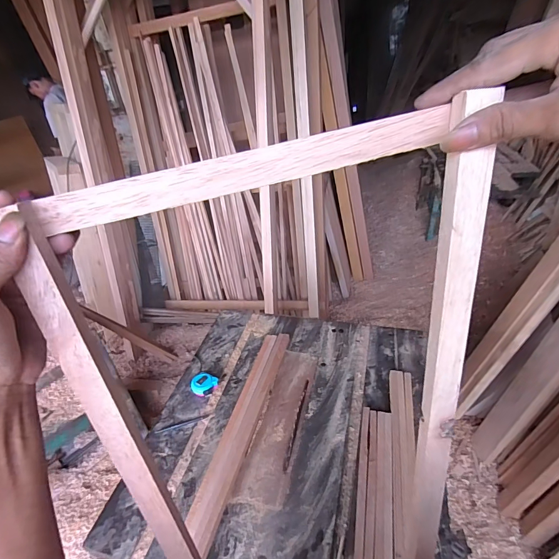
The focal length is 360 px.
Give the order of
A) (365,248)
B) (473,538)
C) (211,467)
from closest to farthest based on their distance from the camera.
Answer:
1. (211,467)
2. (473,538)
3. (365,248)

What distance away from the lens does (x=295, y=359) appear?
1.073m

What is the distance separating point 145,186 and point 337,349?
933 mm

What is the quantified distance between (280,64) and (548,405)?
176.2 cm

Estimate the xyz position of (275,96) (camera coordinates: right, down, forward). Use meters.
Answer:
(-0.022, -0.870, 1.802)

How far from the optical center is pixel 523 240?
2233 millimetres

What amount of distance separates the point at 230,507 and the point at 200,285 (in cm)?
159.4

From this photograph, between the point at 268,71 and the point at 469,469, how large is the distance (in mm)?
1799

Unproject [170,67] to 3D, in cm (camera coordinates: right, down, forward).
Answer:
(-53.1, -101.9, 180.5)

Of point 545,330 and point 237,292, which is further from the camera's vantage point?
point 237,292

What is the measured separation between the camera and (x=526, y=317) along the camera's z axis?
132.3 centimetres

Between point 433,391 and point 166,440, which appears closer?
point 433,391

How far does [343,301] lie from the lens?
2343 mm

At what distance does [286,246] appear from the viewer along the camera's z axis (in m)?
2.017

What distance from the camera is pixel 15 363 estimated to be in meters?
0.226

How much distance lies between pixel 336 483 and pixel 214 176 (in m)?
0.749

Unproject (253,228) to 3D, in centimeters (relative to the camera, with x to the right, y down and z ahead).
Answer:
(-14.9, -27.7, 202.0)

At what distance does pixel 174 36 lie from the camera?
175.9cm

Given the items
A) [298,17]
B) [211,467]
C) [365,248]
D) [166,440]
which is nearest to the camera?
[211,467]

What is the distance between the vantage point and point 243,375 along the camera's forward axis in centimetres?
103.7

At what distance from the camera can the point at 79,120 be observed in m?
1.635

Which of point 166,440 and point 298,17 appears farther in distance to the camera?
point 298,17

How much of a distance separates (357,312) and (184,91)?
4.975 ft
